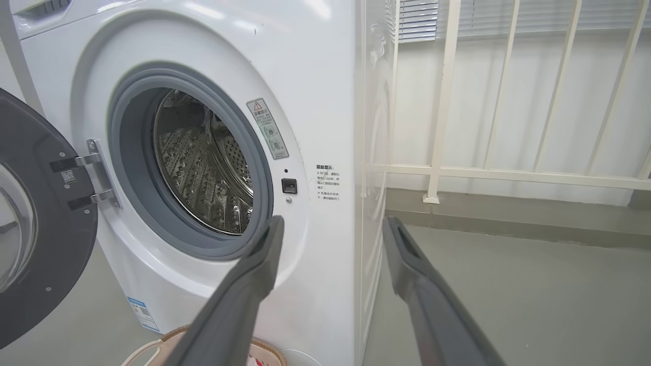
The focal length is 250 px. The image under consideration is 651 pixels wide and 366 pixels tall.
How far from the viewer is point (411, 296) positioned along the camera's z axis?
0.078m

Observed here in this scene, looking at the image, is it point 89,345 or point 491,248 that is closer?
point 89,345

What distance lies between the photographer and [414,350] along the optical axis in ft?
1.902

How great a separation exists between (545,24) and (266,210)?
1.195m

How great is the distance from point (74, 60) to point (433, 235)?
1169 mm

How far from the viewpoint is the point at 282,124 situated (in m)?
0.317

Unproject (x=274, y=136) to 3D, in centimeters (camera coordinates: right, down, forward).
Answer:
(-6.5, -8.8, 32.8)

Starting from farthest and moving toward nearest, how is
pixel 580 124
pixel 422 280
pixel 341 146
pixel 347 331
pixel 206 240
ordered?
pixel 580 124, pixel 206 240, pixel 347 331, pixel 341 146, pixel 422 280

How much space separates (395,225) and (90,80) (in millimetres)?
551

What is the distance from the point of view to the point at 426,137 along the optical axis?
1152 millimetres

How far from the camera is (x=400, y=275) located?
0.282 feet

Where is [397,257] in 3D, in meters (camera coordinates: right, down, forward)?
(0.026, 0.019, 0.088)

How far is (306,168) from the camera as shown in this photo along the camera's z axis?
0.312 metres

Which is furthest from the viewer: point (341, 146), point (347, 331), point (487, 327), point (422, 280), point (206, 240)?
point (487, 327)

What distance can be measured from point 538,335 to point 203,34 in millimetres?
938

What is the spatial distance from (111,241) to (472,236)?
1.208 meters

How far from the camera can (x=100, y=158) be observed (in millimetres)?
456

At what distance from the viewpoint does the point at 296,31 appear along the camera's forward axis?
0.253 meters

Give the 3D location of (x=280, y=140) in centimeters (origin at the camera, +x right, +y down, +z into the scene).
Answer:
(-5.7, -8.3, 32.7)

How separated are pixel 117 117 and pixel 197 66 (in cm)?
19.7

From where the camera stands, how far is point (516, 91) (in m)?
0.966

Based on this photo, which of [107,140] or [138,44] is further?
[107,140]

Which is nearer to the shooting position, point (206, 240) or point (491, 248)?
point (206, 240)
